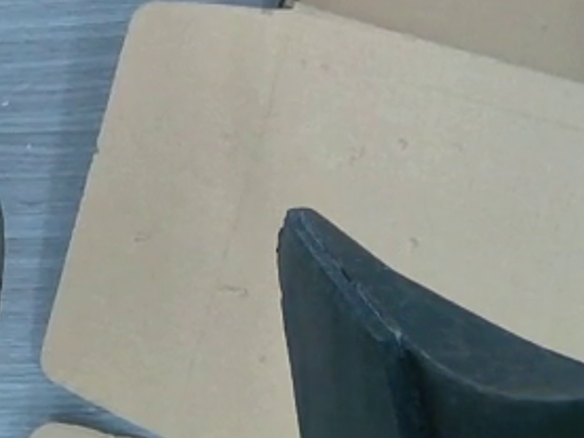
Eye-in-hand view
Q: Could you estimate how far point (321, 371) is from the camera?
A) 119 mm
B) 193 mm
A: A)
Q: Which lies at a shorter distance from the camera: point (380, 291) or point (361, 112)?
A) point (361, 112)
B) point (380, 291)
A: B)
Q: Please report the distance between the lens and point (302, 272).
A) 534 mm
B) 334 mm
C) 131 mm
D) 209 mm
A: C)
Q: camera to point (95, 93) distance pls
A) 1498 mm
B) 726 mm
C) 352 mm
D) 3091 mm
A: C)
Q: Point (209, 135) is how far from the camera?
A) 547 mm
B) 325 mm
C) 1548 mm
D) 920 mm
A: B)
